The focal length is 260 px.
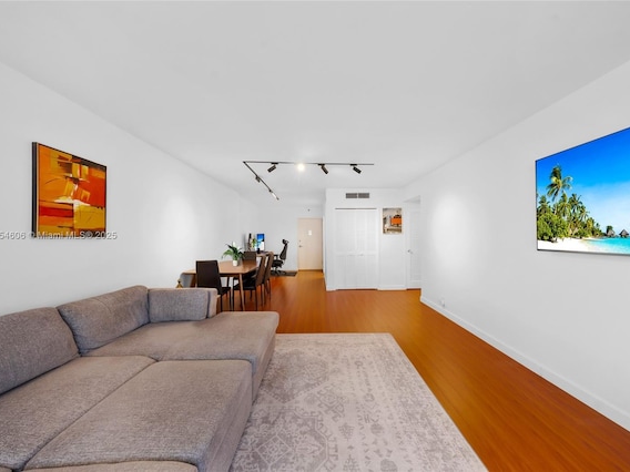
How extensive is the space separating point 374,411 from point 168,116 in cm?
331

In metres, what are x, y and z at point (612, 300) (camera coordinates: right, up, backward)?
(2.21, -0.48, -1.75)

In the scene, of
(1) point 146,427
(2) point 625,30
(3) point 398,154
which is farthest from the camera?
(3) point 398,154

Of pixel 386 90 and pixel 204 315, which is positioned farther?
pixel 204 315

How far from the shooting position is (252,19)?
1480mm

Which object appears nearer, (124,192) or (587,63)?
(587,63)

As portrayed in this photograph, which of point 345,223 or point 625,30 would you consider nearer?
point 625,30

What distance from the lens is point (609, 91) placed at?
1.78 metres

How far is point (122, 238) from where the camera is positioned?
120 inches

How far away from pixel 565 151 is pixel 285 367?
326 cm

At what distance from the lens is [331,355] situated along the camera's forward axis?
2.87m

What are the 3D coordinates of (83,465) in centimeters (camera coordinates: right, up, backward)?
(-87, -87, -102)

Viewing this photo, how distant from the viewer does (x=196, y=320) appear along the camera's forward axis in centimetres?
265

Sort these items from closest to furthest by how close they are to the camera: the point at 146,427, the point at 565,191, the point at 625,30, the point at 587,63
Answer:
the point at 146,427, the point at 625,30, the point at 587,63, the point at 565,191

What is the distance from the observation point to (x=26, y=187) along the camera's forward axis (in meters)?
2.06

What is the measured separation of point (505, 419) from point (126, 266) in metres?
3.95

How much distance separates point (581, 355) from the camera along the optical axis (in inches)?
77.2

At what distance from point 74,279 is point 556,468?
12.7ft

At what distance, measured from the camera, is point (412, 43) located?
159cm

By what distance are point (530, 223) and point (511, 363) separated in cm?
149

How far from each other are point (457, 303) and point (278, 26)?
4.01 meters

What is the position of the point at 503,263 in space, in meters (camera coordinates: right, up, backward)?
(2.20, -0.31, -2.83)

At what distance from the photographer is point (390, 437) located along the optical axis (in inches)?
66.7
